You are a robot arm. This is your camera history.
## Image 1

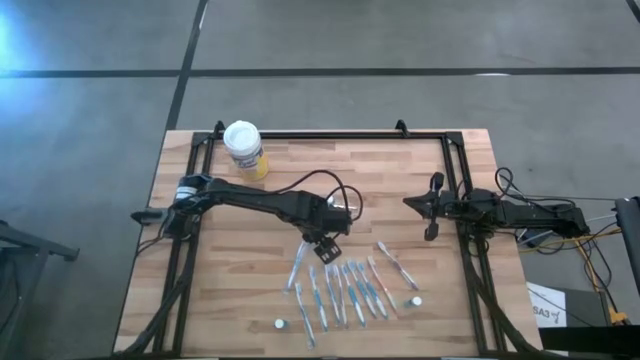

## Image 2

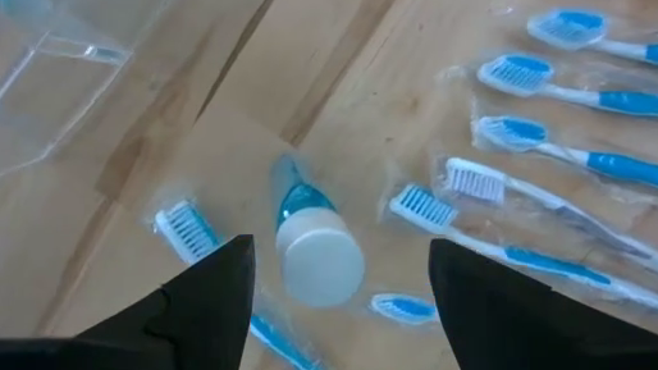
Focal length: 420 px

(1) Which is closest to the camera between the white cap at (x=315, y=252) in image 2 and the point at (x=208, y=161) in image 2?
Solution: The white cap at (x=315, y=252) in image 2
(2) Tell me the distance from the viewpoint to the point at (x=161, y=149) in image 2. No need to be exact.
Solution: 179 millimetres
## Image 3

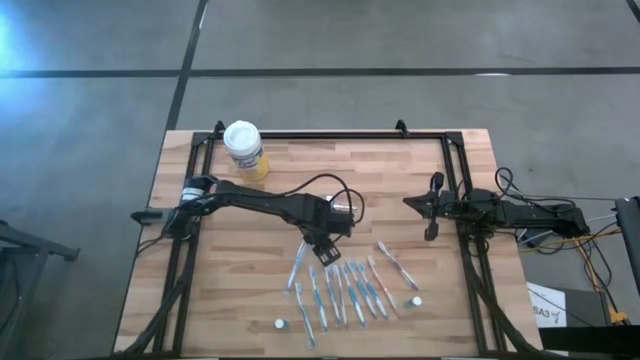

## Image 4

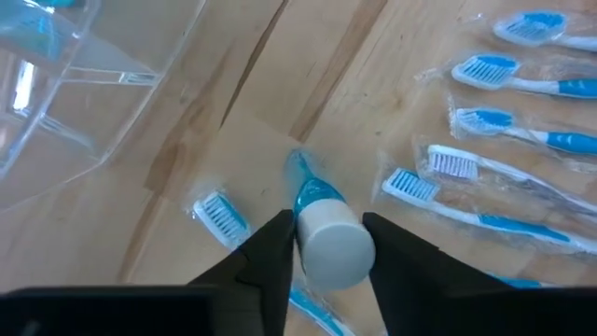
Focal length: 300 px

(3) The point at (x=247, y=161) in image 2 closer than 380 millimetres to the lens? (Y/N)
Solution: Y
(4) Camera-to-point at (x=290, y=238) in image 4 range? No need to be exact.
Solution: 92 millimetres
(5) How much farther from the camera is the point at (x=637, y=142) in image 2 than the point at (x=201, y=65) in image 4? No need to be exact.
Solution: 69 millimetres
